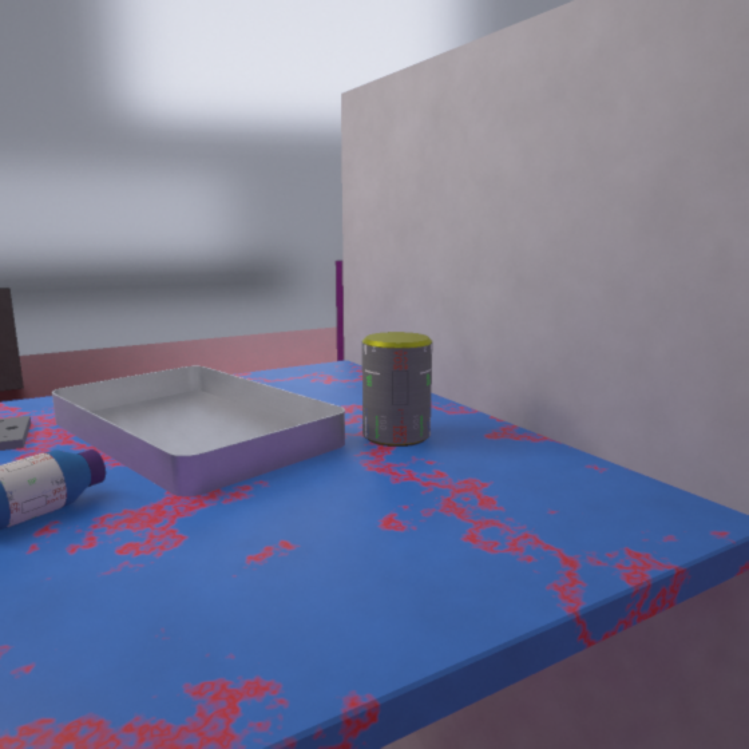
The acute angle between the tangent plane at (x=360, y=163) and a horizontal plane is 90°.
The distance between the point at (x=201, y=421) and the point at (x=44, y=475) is 9.8 inches.
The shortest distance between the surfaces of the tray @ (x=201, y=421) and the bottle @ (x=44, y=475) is 1.5 inches.
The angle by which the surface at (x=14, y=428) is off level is 1°.
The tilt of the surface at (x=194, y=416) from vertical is 90°.
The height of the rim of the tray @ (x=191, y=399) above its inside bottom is 1.4 inches.
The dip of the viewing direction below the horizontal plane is 13°.
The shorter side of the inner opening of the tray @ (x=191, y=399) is 7.5 inches.
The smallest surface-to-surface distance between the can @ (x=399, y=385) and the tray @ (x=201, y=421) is 0.8 inches.
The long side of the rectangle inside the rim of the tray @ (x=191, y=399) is 12.2 inches.
